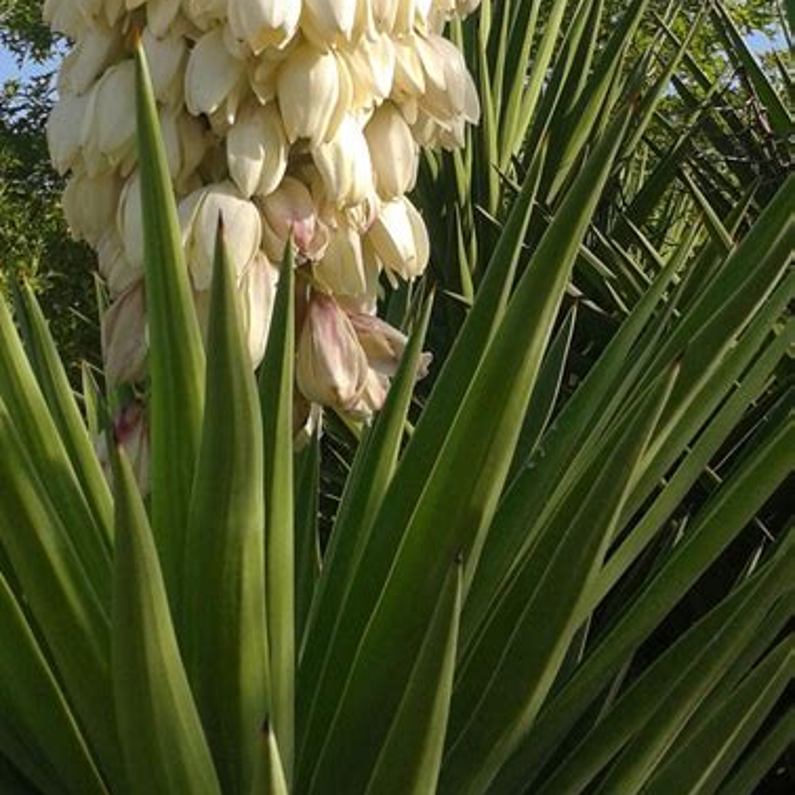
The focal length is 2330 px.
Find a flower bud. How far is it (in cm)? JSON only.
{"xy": [329, 356], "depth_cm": 114.9}
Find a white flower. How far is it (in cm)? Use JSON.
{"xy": [213, 223], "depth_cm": 113.9}
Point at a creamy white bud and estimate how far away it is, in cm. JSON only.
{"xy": [112, 120], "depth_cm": 115.9}
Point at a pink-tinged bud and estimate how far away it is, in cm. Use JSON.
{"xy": [125, 337], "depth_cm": 114.5}
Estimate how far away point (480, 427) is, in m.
0.998
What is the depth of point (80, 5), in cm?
118.9
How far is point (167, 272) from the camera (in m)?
1.073
